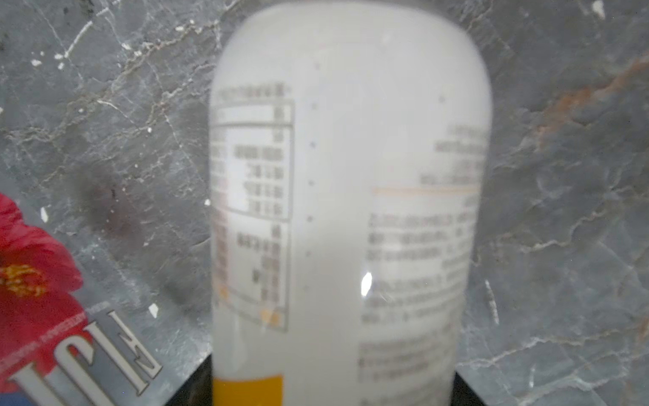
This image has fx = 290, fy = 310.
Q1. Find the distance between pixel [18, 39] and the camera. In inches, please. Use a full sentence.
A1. Looking through the camera, pixel [18, 39] is about 4.7 inches away.

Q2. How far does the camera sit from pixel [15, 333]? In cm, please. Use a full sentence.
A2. Pixel [15, 333] lies at roughly 8.5 centimetres from the camera.

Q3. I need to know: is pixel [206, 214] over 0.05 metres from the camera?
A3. Yes.

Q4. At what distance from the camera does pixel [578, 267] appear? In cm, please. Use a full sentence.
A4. The estimated depth of pixel [578, 267] from the camera is 11.1 centimetres.

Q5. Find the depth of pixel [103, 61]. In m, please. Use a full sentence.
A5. Pixel [103, 61] appears at a camera distance of 0.118 metres.

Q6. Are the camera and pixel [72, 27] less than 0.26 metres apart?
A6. Yes.

